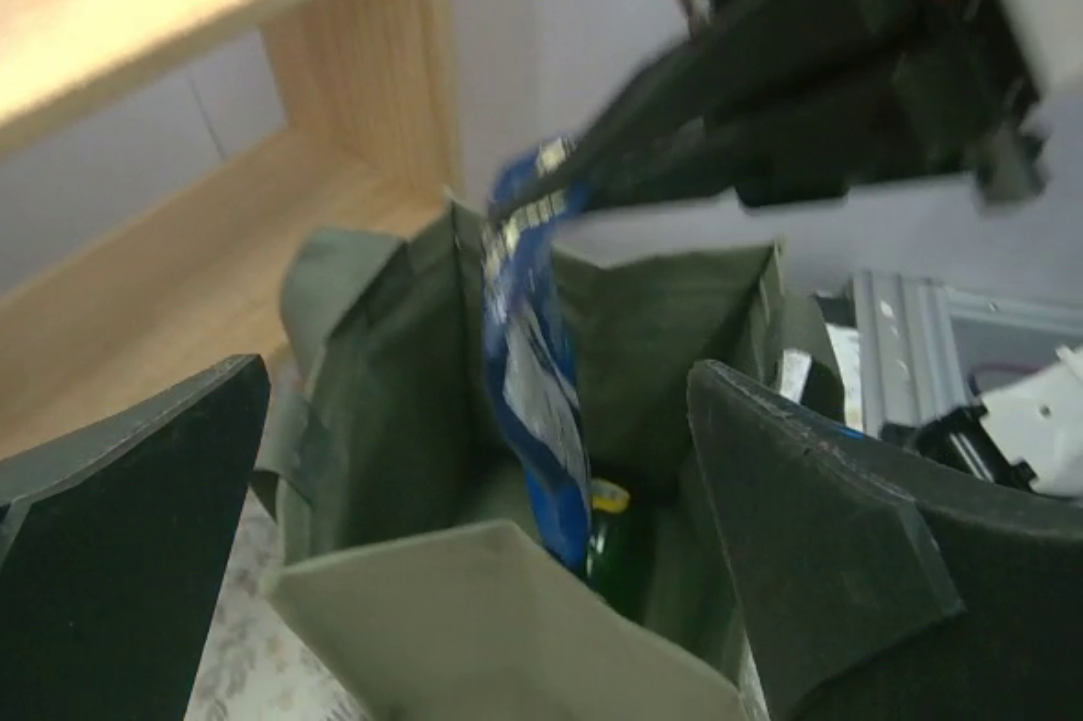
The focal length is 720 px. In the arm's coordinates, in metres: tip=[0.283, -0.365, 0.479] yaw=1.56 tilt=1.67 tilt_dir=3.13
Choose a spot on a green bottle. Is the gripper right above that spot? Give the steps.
Green bottle: at (619, 556)
Spot straight below the gripper: (508, 707)
Error right in the picture ~ 0.080 m
Error up in the picture ~ 0.150 m
Picture right, in the arm's axes = (cos(yaw), sin(yaw)) = (cos(1.56), sin(1.56)) = (0.011, 1.000)
Picture up, in the arm's axes = (-sin(yaw), cos(yaw)) = (-1.000, 0.011)
Move = error right * picture right + error up * picture up = 0.080 * (0.011, 1.000) + 0.150 * (-1.000, 0.011) = (-0.149, 0.082) m
New position = tip + move = (0.283, -0.365) + (-0.149, 0.082) = (0.134, -0.283) m
Distance to move = sqrt((-0.149)**2 + 0.082**2) = 0.170 m
Lined up (within 0.02 m)? 0.170 >= 0.02, so no
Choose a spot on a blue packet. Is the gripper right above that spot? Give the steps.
Blue packet: at (529, 371)
Spot straight below the gripper: (508, 707)
Error right in the picture ~ 0.013 m
Error up in the picture ~ 0.039 m
Picture right, in the arm's axes = (cos(yaw), sin(yaw)) = (cos(1.56), sin(1.56)) = (0.011, 1.000)
Picture up, in the arm's axes = (-sin(yaw), cos(yaw)) = (-1.000, 0.011)
Move = error right * picture right + error up * picture up = 0.013 * (0.011, 1.000) + 0.039 * (-1.000, 0.011) = (-0.039, 0.013) m
New position = tip + move = (0.283, -0.365) + (-0.039, 0.013) = (0.244, -0.352) m
Distance to move = sqrt((-0.039)**2 + 0.013**2) = 0.041 m
Lined up (within 0.02 m)? 0.041 >= 0.02, so no
